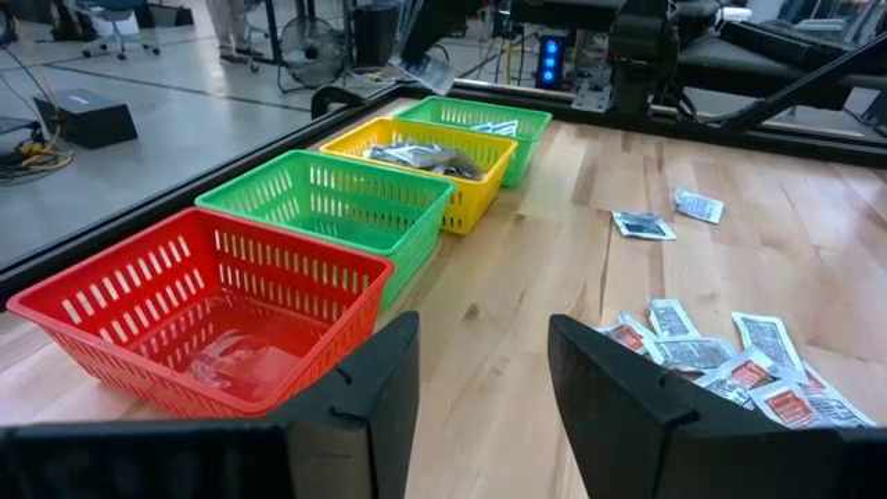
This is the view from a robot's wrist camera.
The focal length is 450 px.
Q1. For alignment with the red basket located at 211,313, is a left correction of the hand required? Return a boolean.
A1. True

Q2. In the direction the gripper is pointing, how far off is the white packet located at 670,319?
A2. 19.4 cm

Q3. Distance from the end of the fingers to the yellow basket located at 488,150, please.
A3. 39.4 cm

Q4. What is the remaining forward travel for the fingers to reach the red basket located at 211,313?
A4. 17.7 cm

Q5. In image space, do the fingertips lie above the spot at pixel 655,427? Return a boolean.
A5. True

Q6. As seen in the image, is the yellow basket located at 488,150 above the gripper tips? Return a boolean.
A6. True

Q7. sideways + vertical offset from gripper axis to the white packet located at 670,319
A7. 15.2 cm to the right, then 10.0 cm down

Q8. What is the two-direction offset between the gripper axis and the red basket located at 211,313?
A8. 17.3 cm to the left, then 8.8 cm down

